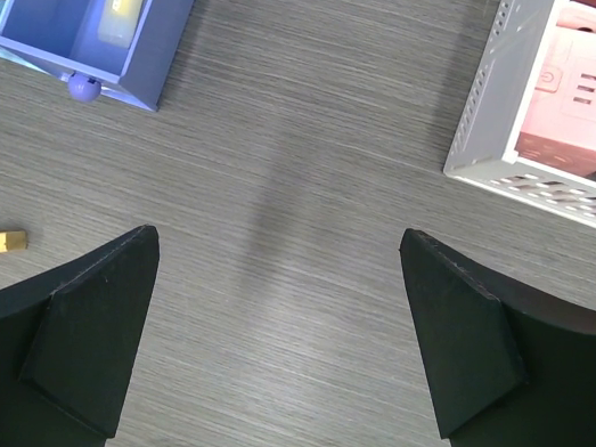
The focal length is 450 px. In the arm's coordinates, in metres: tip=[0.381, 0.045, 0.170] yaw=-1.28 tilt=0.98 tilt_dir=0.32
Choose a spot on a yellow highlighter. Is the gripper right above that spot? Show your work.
Yellow highlighter: pixel (117, 25)
Going straight down, the gripper lands at: (291, 237)
Offset right in the picture ≈ -0.116 m
Offset up in the picture ≈ 0.139 m
Picture right, in the arm's axes = (cos(yaw), sin(yaw)) = (cos(-1.28), sin(-1.28)) = (0.287, -0.958)
Picture up, in the arm's axes = (-sin(yaw), cos(yaw)) = (0.958, 0.287)
Move = offset right · picture right + offset up · picture up = -0.116 · (0.287, -0.958) + 0.139 · (0.958, 0.287) = (0.100, 0.151) m
Goal = tip + move = (0.381, 0.045) + (0.100, 0.151) = (0.481, 0.196) m
Distance to move = √(0.100² + 0.151²) = 0.181 m
Lined up (within 0.02 m)? 0.181 ≥ 0.02, so no
